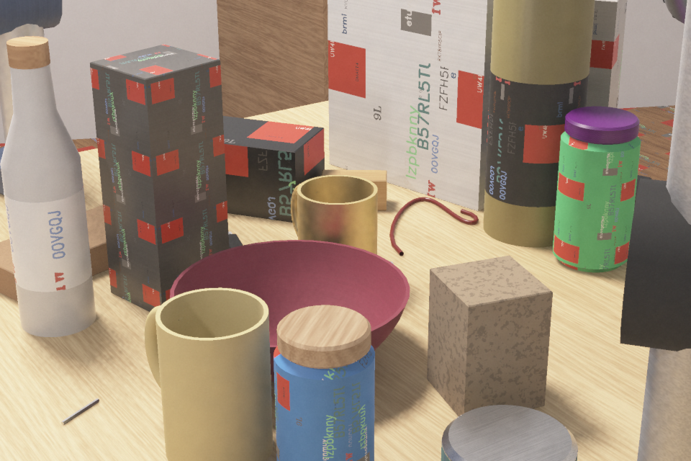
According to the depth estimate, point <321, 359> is 71 cm from the camera.
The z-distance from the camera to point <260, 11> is 331 cm.
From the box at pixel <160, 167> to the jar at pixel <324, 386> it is 29 cm.
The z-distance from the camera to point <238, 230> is 114 cm.
